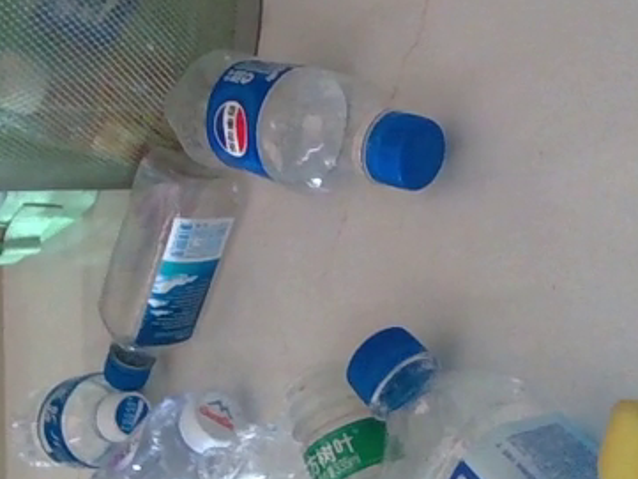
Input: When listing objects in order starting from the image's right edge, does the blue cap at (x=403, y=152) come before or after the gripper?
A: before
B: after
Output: A
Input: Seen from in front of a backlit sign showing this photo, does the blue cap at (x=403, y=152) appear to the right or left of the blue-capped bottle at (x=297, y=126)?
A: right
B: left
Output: A
